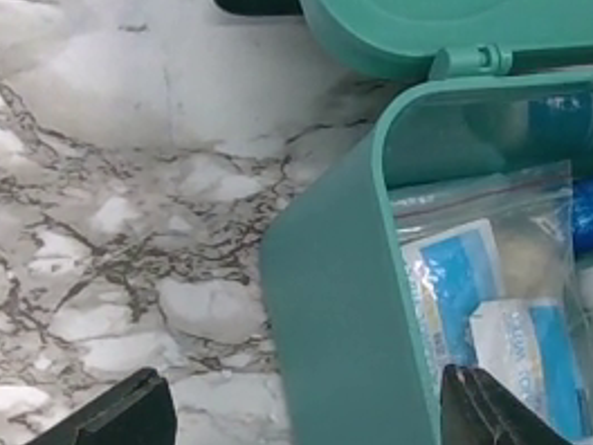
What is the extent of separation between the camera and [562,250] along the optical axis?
29.6cm

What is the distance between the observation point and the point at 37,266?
12.05 inches

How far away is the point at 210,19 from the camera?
0.347m

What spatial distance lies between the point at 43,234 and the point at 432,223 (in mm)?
134

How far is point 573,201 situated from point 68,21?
20.2 cm

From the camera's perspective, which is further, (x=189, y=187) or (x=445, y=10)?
(x=189, y=187)

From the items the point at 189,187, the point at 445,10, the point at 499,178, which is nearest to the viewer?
the point at 445,10

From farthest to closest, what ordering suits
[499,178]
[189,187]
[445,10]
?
1. [189,187]
2. [499,178]
3. [445,10]

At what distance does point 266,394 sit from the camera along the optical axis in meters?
0.321

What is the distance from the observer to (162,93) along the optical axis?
0.334m

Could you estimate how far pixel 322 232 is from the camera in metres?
0.256

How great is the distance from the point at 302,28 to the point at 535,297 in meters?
0.146

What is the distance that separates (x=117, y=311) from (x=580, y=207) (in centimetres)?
18.1

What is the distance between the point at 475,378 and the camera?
5.23 inches

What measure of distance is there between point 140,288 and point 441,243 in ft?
0.357

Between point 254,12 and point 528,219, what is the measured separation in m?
0.133

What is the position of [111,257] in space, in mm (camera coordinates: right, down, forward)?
(-65, 13, 314)

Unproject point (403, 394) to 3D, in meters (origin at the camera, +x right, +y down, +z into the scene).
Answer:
(0.027, 0.043, 0.217)

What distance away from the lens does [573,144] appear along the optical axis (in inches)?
12.41

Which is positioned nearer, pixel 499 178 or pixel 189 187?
pixel 499 178

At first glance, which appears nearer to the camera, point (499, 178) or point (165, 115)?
point (499, 178)

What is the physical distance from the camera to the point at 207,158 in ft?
1.095

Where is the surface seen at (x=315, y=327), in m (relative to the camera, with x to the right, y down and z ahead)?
(0.006, 0.033, 0.276)
